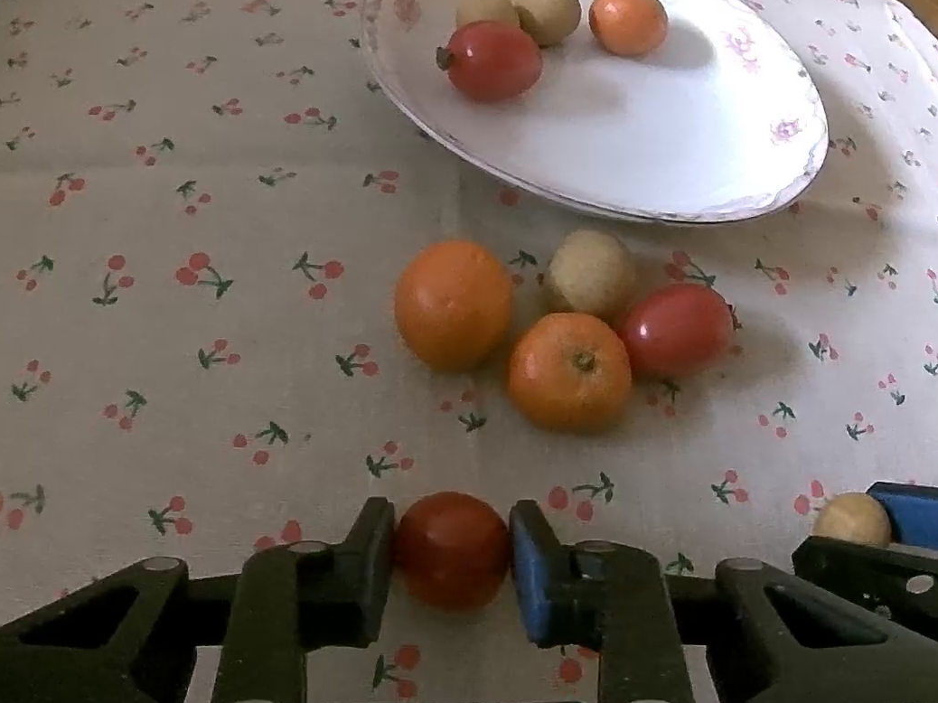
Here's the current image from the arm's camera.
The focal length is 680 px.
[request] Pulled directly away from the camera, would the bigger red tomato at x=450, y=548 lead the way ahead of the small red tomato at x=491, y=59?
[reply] no
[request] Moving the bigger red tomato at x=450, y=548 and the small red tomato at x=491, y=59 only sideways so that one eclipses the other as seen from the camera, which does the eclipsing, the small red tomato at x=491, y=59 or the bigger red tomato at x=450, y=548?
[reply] the bigger red tomato
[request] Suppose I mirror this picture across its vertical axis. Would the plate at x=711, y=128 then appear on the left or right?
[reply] left
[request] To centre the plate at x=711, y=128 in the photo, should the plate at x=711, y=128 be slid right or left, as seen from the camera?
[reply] left
